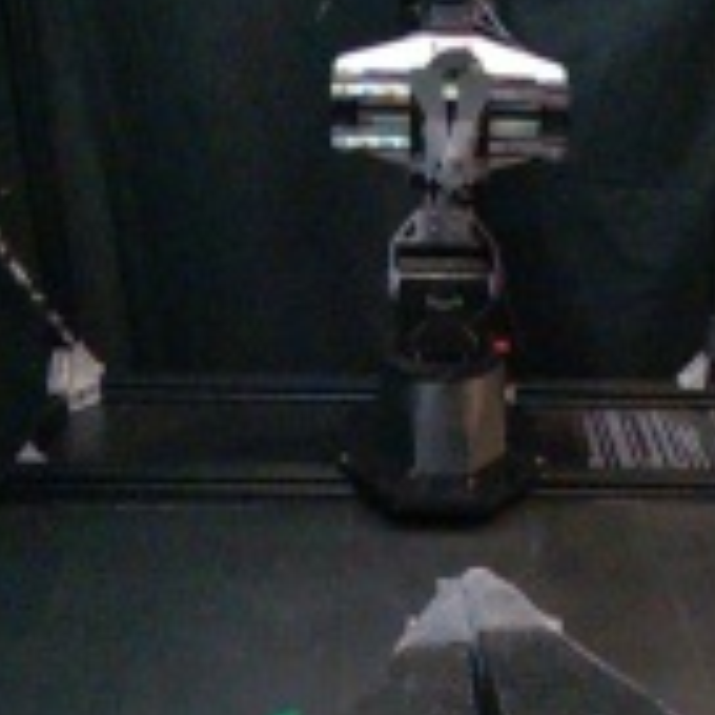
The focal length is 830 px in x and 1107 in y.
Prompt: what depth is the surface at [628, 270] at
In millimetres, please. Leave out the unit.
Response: 981

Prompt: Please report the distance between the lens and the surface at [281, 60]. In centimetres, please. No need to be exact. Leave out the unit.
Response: 98

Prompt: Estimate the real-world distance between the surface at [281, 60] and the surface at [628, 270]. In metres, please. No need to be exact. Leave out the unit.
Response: 0.45

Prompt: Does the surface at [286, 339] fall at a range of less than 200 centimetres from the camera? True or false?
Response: True

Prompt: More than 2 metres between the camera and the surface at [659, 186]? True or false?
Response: False

